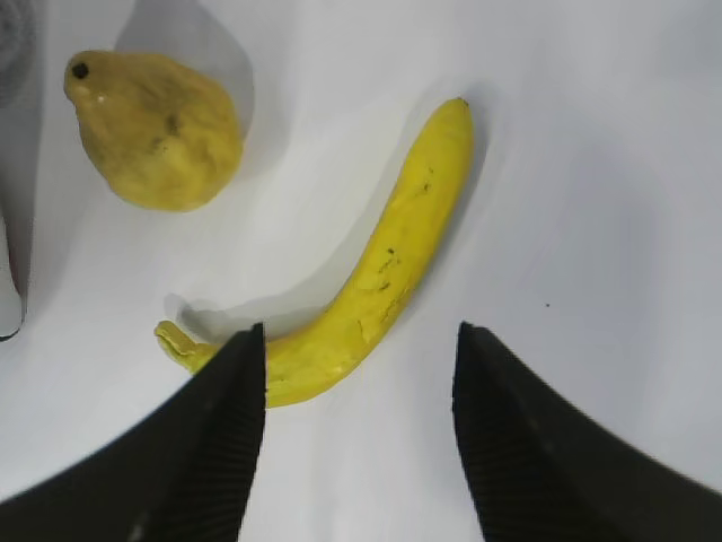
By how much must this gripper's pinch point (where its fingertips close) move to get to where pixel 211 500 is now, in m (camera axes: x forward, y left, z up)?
(-0.038, 0.021, -0.012)

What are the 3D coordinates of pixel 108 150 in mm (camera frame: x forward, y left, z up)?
(224, 102, 40)

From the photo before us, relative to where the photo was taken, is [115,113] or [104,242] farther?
[104,242]

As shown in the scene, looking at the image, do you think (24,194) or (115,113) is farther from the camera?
(24,194)

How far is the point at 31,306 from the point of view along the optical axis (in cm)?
30.6

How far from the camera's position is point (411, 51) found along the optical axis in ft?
0.982

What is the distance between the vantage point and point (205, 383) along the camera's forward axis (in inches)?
3.64

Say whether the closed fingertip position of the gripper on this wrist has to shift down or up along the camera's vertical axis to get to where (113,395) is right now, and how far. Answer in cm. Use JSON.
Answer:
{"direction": "down", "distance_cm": 5.5}

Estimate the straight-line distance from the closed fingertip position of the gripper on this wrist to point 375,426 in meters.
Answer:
0.206

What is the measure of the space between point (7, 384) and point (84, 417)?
45mm

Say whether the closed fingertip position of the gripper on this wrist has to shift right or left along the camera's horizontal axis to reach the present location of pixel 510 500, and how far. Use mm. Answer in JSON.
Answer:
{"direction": "right", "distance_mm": 24}

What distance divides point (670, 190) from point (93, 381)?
334 mm

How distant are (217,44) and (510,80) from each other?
0.521 ft

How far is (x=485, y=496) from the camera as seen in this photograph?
10.0 cm

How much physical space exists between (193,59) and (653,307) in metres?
0.285

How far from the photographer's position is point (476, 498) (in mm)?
107

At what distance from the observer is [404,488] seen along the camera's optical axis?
12.44 inches

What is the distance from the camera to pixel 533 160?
0.302m

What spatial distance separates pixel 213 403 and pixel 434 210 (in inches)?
7.62

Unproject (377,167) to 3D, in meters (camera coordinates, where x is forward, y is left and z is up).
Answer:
(0.303, -0.008, 0.045)

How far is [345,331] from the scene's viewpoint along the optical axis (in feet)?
0.897

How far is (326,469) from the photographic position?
314 mm

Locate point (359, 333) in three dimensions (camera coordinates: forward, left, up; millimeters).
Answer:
(272, 2, -41)

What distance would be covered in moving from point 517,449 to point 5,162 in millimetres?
315
